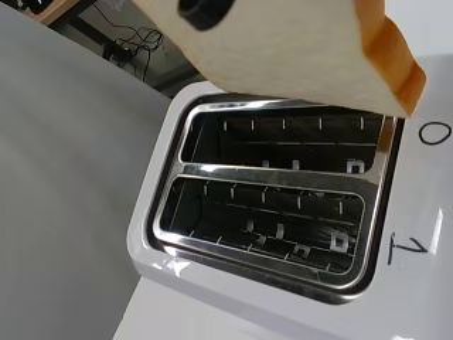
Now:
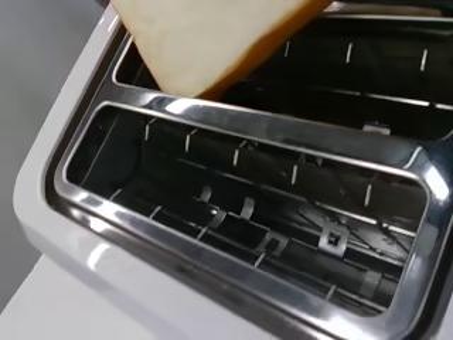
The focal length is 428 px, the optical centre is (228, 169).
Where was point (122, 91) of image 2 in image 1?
[186, 166]
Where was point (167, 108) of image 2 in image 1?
[215, 173]
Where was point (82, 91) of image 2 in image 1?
[161, 171]
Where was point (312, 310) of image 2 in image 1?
[314, 276]
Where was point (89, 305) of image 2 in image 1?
[175, 333]
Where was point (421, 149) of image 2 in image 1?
[358, 178]
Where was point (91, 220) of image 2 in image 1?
[179, 251]
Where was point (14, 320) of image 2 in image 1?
out of view
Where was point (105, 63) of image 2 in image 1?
[172, 149]
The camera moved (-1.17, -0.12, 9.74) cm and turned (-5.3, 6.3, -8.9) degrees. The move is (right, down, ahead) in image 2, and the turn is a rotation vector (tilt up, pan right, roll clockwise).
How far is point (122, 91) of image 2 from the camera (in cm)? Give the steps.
Match in image 1: (186, 166)
Lens distortion: small
Without the rotation = (186, 166) rotated by (5.3, -6.3, 8.9) degrees = (142, 116)
Disparity in y = 116 − 91 = 25 px
Pixels from centre = 116 − 169 = -53 px
Depth = (focal length × move down − pixels from centre × move ahead) ÷ disparity = (428 × (-0.12) − (-53) × 9.74) ÷ 25 = (-51.36 − (-516.22)) ÷ 25 = 464.86 ÷ 25 = 18.6 cm
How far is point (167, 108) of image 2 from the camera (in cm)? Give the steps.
Match in image 1: (215, 173)
Lens distortion: small
Without the rotation = (215, 173) rotated by (5.3, -6.3, 8.9) degrees = (170, 128)
Disparity in y = 128 − 108 = 20 px
Pixels from centre = 128 − 169 = -41 px
Depth = (focal length × move down − pixels from centre × move ahead) ÷ disparity = (428 × (-0.12) − (-41) × 9.74) ÷ 20 = (-51.36 − (-399.34)) ÷ 20 = 347.98 ÷ 20 = 17.4 cm
